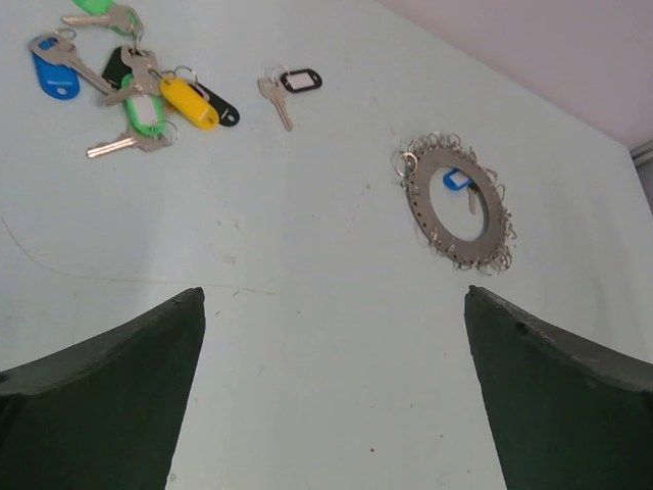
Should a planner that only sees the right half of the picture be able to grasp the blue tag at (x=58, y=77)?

no

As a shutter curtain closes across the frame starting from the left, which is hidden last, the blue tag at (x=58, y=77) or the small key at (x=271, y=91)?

the small key

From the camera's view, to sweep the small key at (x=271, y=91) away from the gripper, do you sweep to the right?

no

